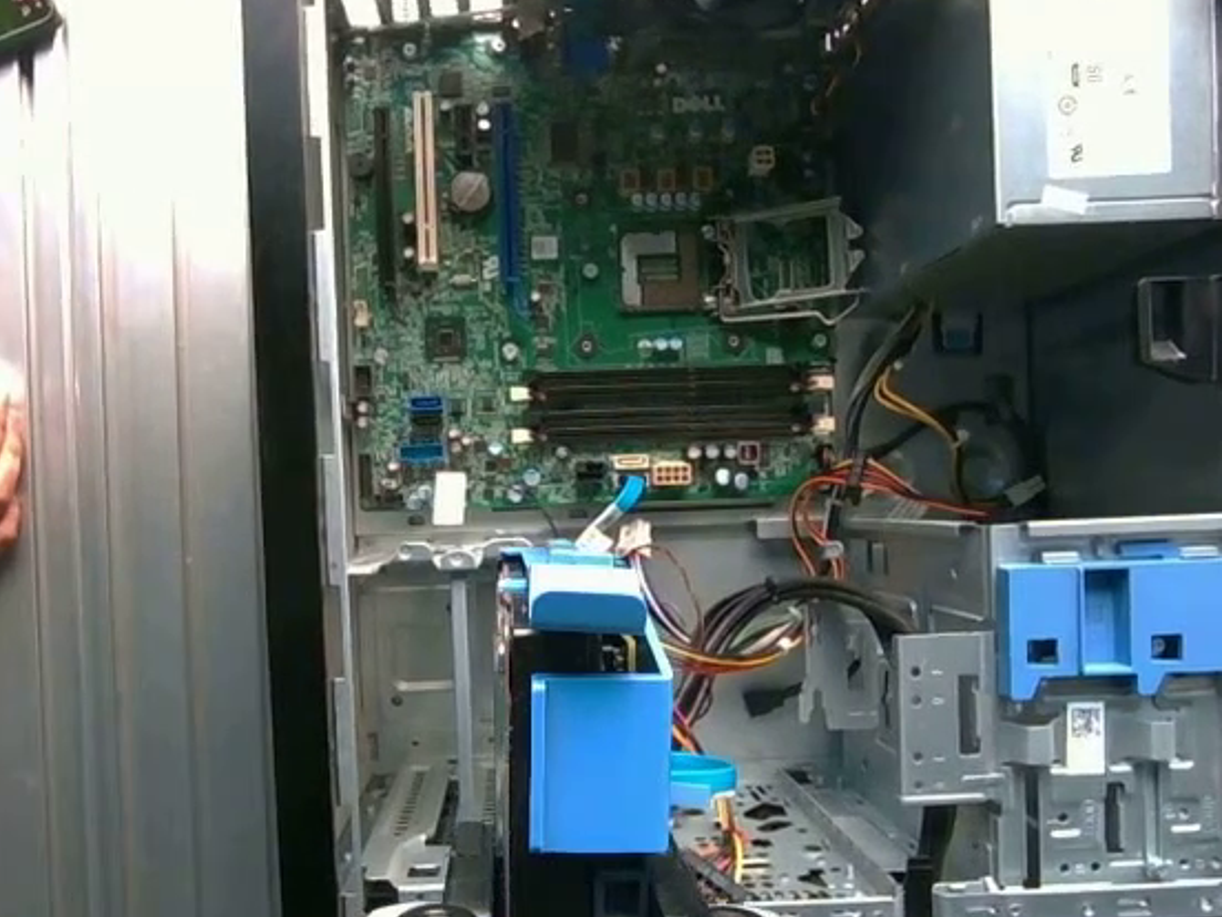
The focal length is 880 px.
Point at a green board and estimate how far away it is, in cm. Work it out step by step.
Location: (581, 280)
Opposite edges: (585, 66), (591, 504)
Size in pixels = √((591 − 585)² + (504 − 66)²) = 438 px
Actual size ≈ 22.2 cm
Distance from the camera = focal length × actual size / size in pixels = 880 × 22.2 / 438 = 44.6 cm
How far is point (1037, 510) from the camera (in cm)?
44.0
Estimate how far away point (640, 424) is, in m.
0.440
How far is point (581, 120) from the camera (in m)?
0.442
